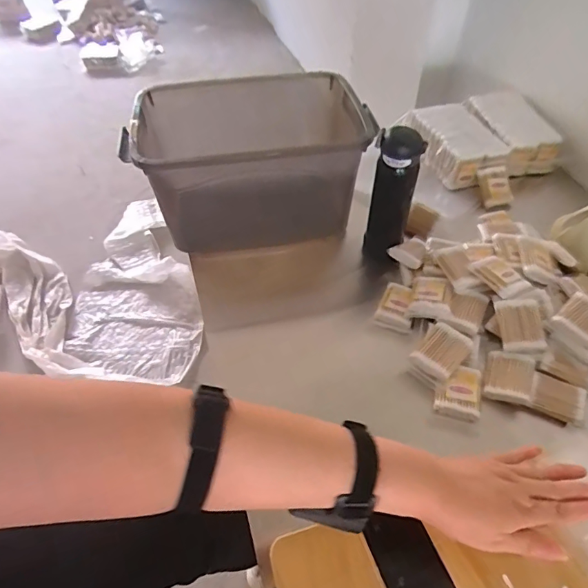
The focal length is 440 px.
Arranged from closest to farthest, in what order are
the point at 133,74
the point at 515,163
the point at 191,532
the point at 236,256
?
the point at 191,532 → the point at 236,256 → the point at 515,163 → the point at 133,74

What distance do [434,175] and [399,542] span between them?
0.729m

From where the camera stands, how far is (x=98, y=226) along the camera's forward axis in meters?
1.498

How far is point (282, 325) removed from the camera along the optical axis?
89.6cm

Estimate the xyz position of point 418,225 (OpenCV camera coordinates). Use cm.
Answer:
(21.8, -12.1, 78.3)

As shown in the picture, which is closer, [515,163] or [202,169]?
[202,169]

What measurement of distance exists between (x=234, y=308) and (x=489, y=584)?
596mm

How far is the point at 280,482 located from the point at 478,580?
23.2 cm

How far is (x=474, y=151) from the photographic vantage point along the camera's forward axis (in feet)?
2.743

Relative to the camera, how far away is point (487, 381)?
59.4cm

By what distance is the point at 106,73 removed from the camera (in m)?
2.277

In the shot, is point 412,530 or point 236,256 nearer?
point 412,530

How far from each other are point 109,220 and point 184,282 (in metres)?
0.398

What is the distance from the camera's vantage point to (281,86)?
0.816 m

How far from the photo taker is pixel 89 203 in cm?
147.1

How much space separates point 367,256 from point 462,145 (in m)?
0.291

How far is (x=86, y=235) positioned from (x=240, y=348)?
94.1 cm

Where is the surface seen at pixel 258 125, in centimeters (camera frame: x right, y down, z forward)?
(-7.3, -34.5, 91.5)

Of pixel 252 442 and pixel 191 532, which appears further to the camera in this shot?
pixel 191 532

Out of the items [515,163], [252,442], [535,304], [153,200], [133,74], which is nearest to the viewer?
[252,442]

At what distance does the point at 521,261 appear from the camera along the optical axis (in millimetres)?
688

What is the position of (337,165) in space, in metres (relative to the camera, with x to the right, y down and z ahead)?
(0.068, -0.203, 0.704)

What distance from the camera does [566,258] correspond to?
68.2 cm
